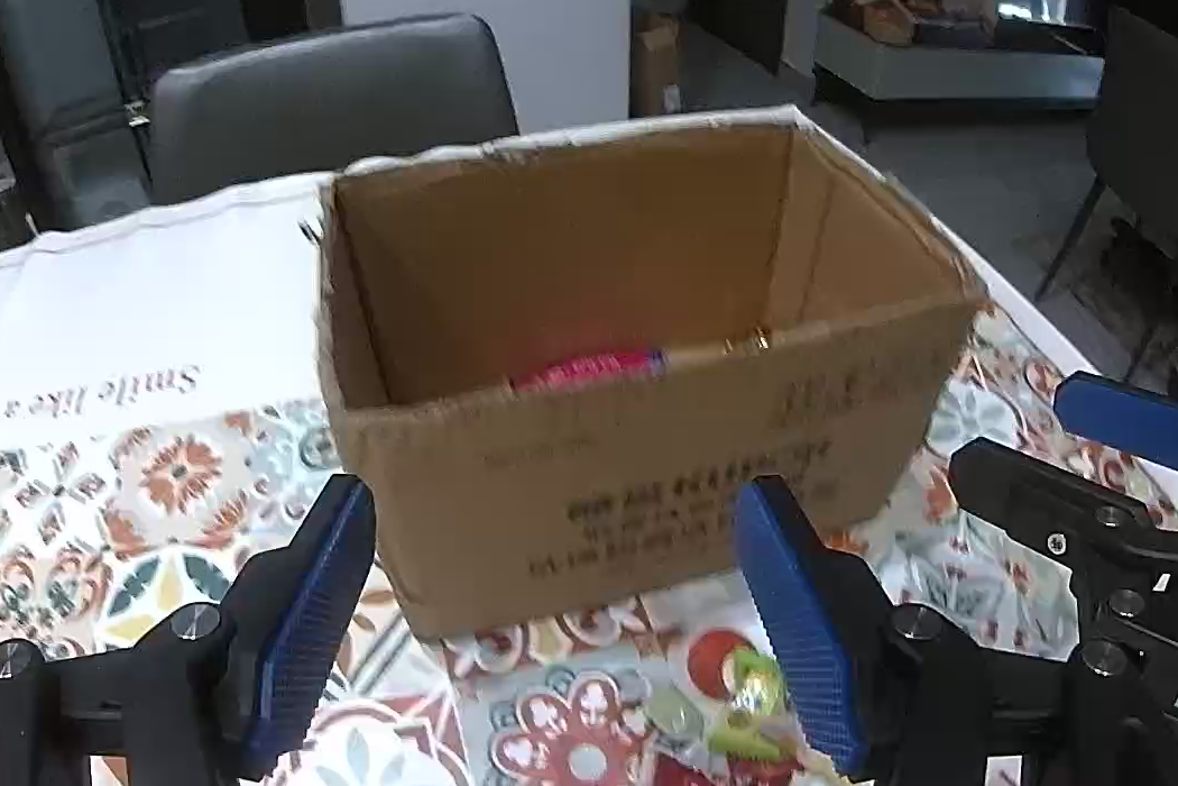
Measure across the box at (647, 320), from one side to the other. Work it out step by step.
Physical size: about 20.1 cm
Edges: (606, 129), (701, 573)
Apparent size = sqrt((701 - 606)^2 + (573 - 129)^2) = 454 px
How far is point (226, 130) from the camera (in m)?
0.609
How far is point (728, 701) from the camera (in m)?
0.250
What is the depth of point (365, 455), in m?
0.184
